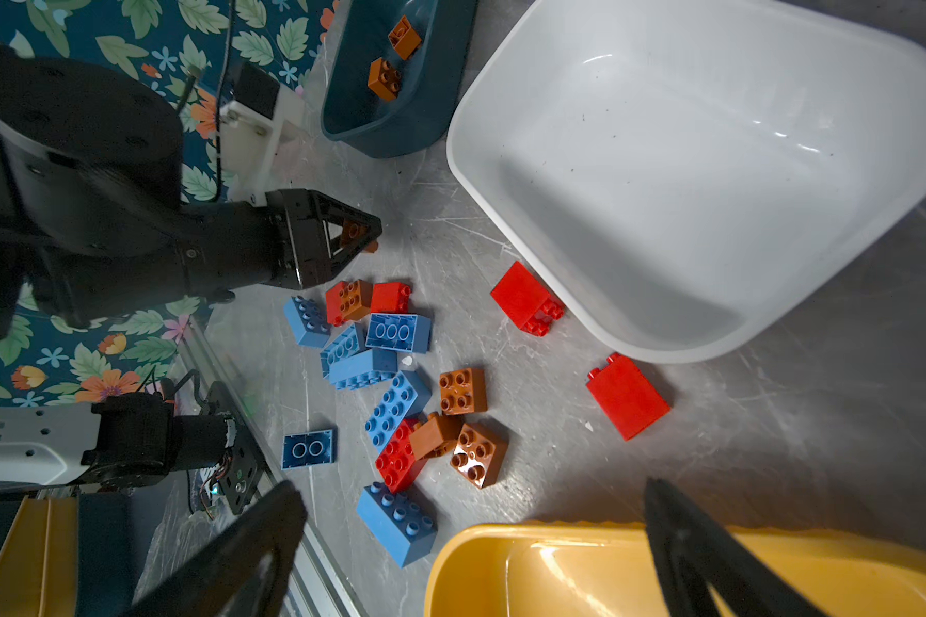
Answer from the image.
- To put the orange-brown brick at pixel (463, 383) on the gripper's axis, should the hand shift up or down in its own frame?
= down
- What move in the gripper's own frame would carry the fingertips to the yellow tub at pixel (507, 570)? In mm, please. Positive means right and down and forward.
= (+26, +172, +70)
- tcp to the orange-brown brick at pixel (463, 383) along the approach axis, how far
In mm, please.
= 151
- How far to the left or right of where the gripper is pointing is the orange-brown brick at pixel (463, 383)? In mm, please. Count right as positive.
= -3
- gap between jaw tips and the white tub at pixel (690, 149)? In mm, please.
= 248
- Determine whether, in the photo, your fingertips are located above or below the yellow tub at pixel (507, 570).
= above
